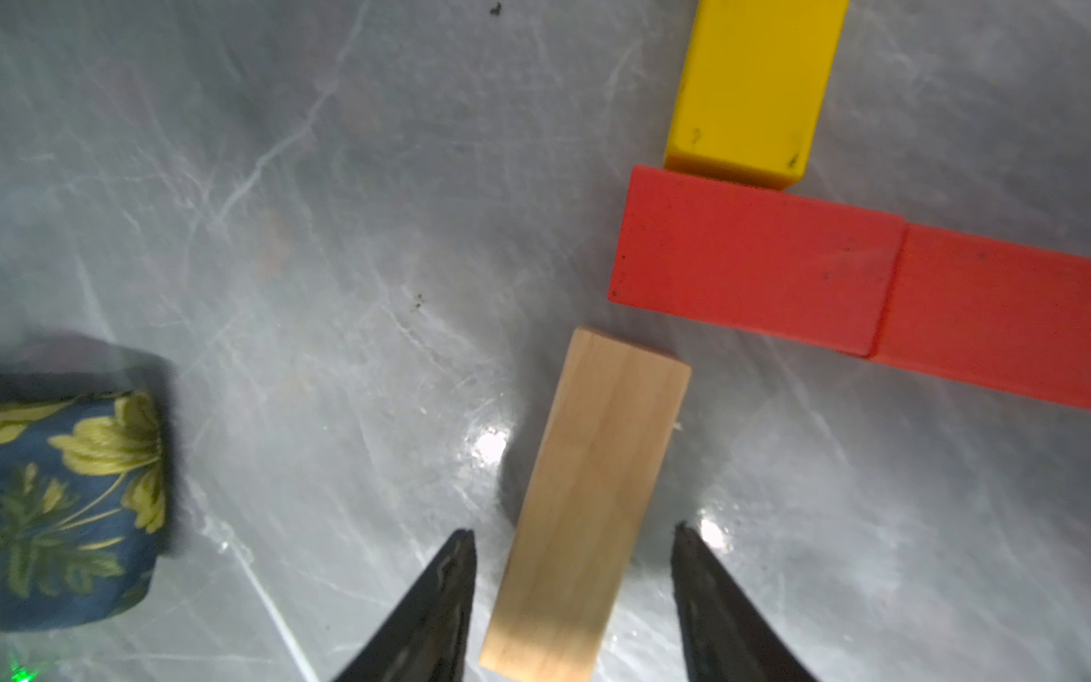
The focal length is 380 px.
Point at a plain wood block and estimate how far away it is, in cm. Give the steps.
Position in the image: (623, 385)
Endpoints: (525, 497), (638, 532)
Size in pixels = √((638 - 525)² + (532 - 497)²) = 118 px
True size ≈ 2.8 cm
Depth = focal length × true size / size in pixels = 380 × 2.8 / 118 = 9.0 cm
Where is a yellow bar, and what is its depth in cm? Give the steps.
Position in the image: (763, 46)
Endpoints: (684, 67), (822, 99)
Size in pixels = √((822 - 684)² + (99 - 67)²) = 142 px
True size ≈ 3.0 cm
Depth = focal length × true size / size in pixels = 380 × 3.0 / 142 = 8.0 cm
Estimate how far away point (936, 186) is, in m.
0.09
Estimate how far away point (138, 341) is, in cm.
11.5
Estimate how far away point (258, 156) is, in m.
0.11
